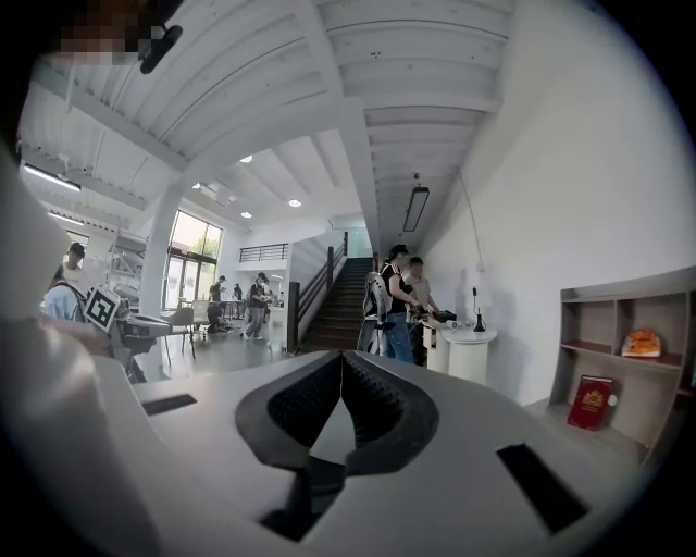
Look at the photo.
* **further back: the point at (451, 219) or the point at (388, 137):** point at (451, 219)
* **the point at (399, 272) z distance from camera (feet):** 5
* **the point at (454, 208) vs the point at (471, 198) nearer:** point at (471, 198)
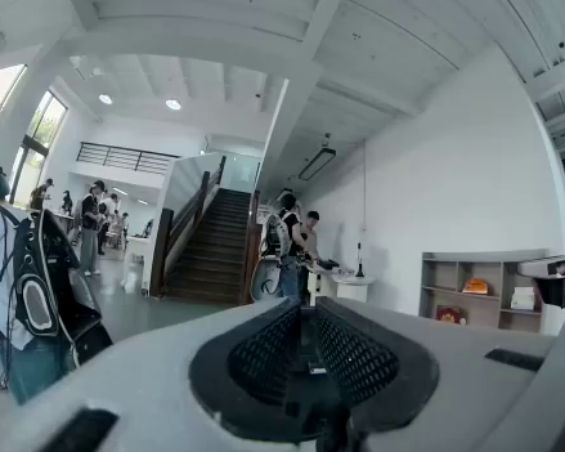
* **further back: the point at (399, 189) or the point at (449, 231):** point at (399, 189)
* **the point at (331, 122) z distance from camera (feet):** 7
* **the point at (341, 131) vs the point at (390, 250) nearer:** point at (390, 250)
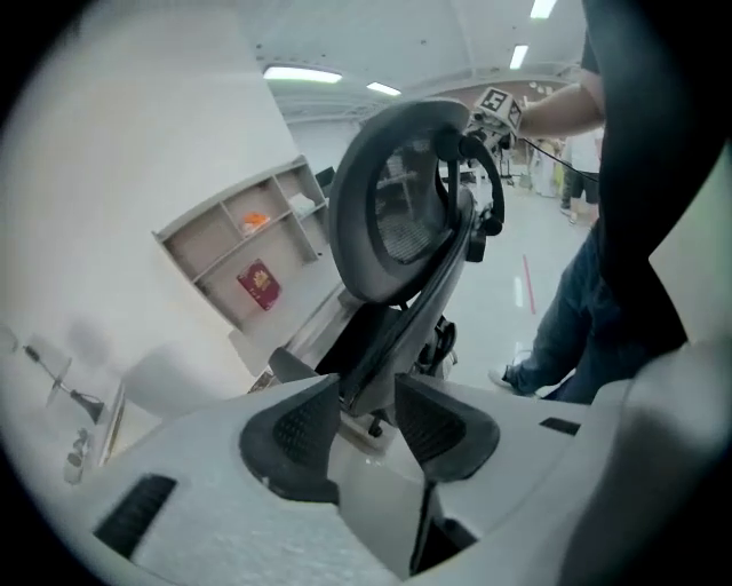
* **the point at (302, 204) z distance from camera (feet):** 3
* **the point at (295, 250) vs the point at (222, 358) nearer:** point at (222, 358)
